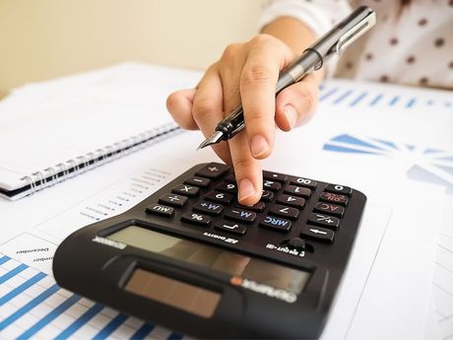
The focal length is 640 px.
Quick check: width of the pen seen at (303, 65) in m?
approx. 0.012 metres

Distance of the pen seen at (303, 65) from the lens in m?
approx. 0.409 metres

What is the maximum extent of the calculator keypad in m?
approx. 0.102 metres

